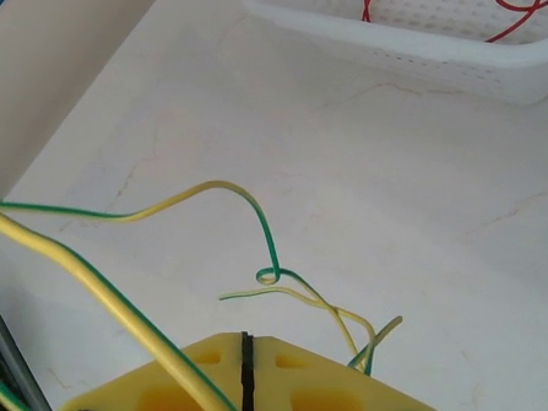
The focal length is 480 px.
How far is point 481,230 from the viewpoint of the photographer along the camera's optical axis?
1.079ft

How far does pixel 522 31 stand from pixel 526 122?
0.247 ft

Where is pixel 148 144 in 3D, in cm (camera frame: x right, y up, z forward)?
(-14.1, 6.9, 53.3)

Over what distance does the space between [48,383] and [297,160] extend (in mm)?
318

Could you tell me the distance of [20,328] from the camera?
0.506 meters

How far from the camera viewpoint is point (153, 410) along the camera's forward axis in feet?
0.232

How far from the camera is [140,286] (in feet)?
1.480

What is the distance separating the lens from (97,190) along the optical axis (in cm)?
54.4

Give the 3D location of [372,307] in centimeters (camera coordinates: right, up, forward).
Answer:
(6.7, -7.0, 34.1)

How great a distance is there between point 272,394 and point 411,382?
26.8cm

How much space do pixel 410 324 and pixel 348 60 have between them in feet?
0.797

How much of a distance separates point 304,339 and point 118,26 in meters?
0.589

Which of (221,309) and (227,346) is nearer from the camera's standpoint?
(227,346)

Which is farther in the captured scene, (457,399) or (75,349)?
(75,349)

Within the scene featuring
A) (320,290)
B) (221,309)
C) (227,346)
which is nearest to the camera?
(227,346)

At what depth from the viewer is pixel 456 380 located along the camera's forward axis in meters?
0.299

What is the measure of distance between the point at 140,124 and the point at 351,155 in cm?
27.5

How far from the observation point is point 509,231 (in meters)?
0.320

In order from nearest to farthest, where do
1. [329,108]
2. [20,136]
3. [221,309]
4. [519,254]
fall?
[519,254], [221,309], [329,108], [20,136]

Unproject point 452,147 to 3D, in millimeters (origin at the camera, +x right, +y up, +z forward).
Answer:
(131, 43, 362)

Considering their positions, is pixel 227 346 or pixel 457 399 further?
pixel 457 399

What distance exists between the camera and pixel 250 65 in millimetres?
507

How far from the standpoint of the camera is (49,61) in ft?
2.209
